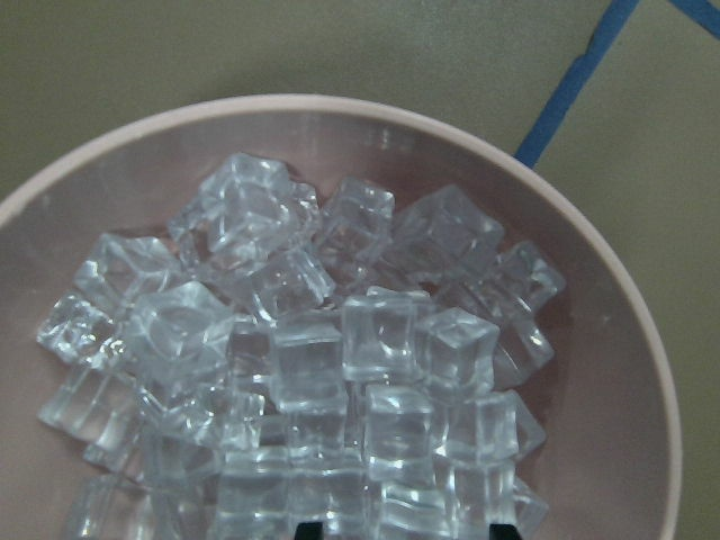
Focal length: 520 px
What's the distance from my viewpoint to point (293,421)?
167mm.
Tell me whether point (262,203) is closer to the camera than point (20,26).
Yes.
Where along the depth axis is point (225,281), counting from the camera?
167mm.
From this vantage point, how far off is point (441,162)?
138mm.
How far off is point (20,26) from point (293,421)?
184mm.
